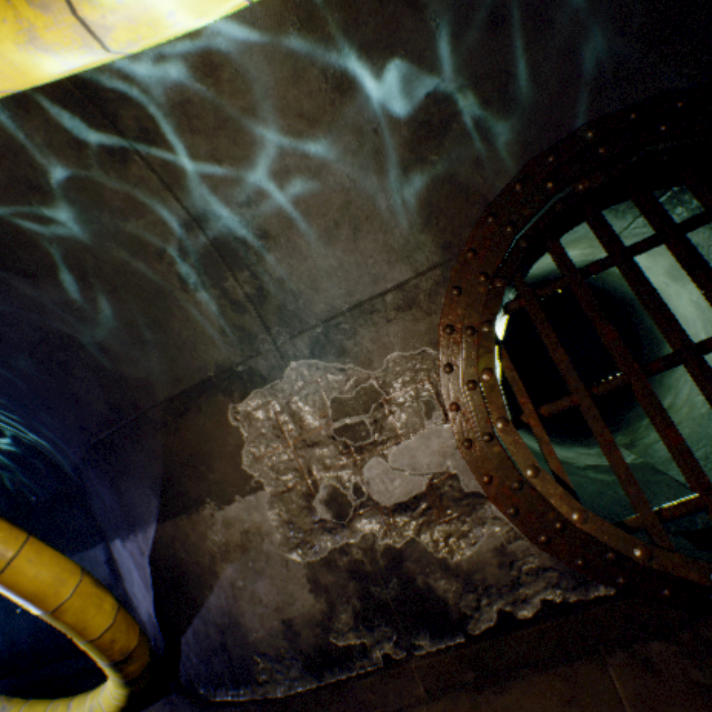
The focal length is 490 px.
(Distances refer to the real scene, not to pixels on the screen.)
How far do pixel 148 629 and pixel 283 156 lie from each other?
622 cm

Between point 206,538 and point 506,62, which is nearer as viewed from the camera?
point 506,62

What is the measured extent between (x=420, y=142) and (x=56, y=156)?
7.14 feet

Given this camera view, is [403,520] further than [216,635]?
No

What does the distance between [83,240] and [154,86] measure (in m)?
1.17

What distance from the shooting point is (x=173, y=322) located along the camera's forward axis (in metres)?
3.72

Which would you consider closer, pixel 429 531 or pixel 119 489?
pixel 429 531

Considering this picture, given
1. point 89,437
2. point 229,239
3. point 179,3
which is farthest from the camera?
point 89,437

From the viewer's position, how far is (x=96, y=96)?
2729 mm

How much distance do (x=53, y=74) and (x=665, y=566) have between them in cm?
328

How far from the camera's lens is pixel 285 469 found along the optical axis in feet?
12.4

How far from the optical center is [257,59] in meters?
2.77

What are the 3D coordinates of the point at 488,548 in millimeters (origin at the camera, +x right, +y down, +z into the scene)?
(939, 1373, 3446)

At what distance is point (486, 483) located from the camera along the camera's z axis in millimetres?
3187

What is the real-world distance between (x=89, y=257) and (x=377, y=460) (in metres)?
2.47

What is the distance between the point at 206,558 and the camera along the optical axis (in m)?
4.03

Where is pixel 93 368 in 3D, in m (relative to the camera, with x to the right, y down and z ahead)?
(-2.13, 0.11, 4.00)

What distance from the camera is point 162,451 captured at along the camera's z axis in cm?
406

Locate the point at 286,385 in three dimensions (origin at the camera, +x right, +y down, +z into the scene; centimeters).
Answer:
(-53, 23, 374)

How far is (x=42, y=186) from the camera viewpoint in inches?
120

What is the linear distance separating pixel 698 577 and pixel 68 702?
739 centimetres

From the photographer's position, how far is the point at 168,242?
3415 mm

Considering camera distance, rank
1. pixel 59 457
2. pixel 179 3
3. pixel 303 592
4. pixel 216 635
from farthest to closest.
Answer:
pixel 59 457 → pixel 216 635 → pixel 303 592 → pixel 179 3
